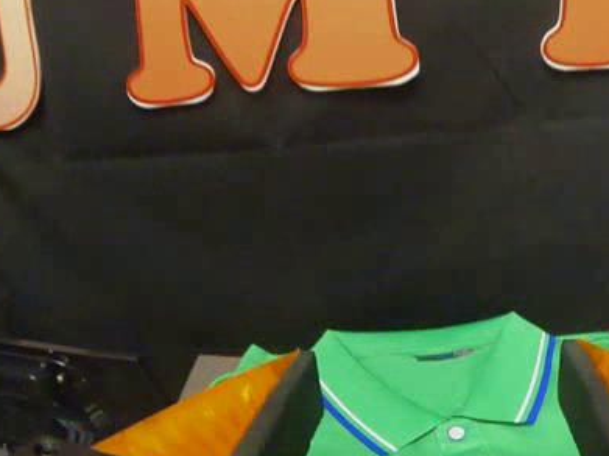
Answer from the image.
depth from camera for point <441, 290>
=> about 0.749 m
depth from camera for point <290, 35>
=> about 0.577 m
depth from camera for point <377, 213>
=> about 0.694 m
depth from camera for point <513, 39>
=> about 0.541 m
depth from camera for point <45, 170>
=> about 0.741 m
